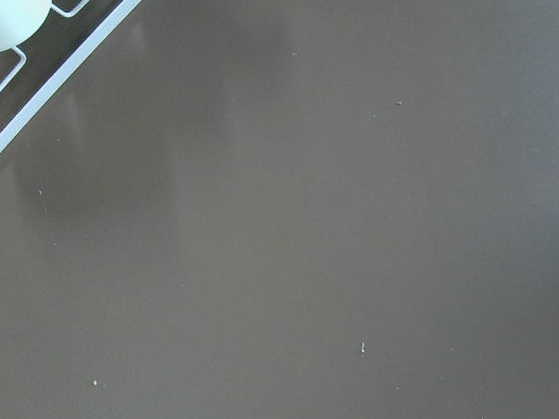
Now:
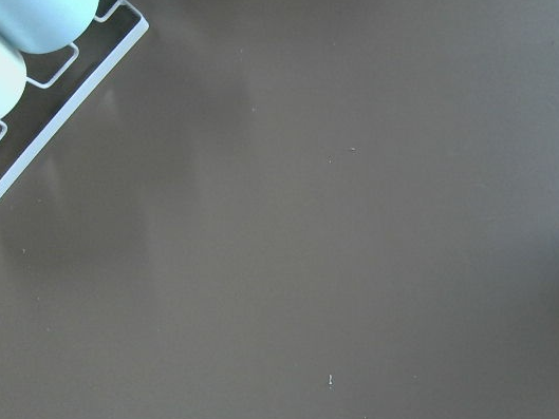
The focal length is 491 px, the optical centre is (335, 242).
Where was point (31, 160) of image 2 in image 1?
[50, 96]
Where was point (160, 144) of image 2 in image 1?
[190, 85]
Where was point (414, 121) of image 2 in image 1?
[467, 75]
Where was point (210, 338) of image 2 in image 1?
[237, 296]
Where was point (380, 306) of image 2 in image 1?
[419, 273]
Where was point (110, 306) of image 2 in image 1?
[131, 257]
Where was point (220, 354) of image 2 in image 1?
[246, 314]
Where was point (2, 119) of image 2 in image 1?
[19, 47]
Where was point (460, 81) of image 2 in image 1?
[519, 34]
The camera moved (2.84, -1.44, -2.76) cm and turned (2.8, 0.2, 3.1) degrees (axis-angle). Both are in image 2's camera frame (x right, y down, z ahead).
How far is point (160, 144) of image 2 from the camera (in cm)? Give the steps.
Same point in image 1: (190, 85)
Lens distortion: small
Corrected for the turn = (190, 85) rotated by (-2.8, -0.2, -3.1) degrees = (183, 119)
Shift in y = 119 − 144 = -25 px
Pixels from centre = 119 − 242 = -123 px
Depth = (focal length × move down − pixels from centre × move ahead) ÷ shift = (491 × (-1.44) − (-123) × (-2.76)) ÷ (-25) = (-707.04 − 339.48) ÷ (-25) = -1046.52 ÷ (-25) = 41.9 cm
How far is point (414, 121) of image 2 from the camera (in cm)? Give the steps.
Same point in image 1: (467, 75)
Lens distortion: small
Corrected for the turn = (467, 75) rotated by (-2.8, -0.2, -3.1) degrees = (455, 95)
Shift in x = 455 − 414 = 41 px
Pixels from centre = 455 − 335 = 120 px
Depth = (focal length × move right − pixels from centre × move ahead) ÷ shift = (491 × 2.84 − 120 × (-2.76)) ÷ 41 = (1394.44 − (-331.2)) ÷ 41 = 1725.64 ÷ 41 = 42.1 cm
